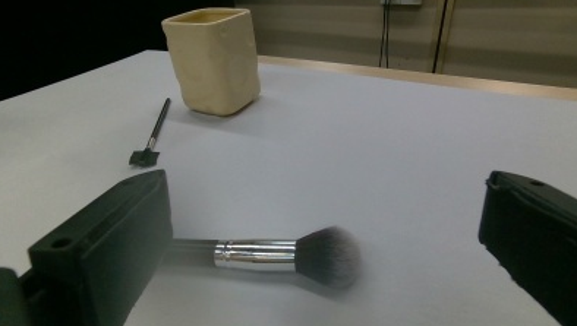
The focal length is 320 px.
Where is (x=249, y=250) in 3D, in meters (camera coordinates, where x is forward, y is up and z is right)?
(0.197, -0.054, -0.024)

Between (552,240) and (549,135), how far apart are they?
0.31 metres

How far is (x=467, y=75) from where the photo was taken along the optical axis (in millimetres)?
1346

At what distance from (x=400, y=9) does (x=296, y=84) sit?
3.706ft

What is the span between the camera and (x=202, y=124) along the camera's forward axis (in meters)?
0.37

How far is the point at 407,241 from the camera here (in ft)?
0.69

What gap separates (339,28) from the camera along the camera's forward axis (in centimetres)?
149.8

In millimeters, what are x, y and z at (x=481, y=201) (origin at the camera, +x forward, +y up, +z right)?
(233, -28, 144)

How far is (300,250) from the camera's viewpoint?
0.19m

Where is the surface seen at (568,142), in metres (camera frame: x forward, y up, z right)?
(0.283, 0.019, 0.257)

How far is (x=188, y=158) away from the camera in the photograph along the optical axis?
12.50 inches

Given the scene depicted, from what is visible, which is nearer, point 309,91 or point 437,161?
point 437,161

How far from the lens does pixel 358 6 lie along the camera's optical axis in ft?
4.61

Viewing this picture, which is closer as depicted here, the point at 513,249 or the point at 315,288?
the point at 513,249

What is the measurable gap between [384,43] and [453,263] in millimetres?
1419

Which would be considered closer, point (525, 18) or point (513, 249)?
point (513, 249)

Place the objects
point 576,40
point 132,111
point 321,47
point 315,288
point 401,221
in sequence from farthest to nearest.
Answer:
point 321,47
point 576,40
point 132,111
point 401,221
point 315,288

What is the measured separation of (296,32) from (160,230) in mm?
1684

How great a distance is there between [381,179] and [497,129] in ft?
0.48

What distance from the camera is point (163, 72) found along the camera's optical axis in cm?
54.6

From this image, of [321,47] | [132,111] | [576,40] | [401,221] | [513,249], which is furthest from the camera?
[321,47]

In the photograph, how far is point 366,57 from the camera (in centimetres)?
150.7

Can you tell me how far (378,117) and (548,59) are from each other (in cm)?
126.3
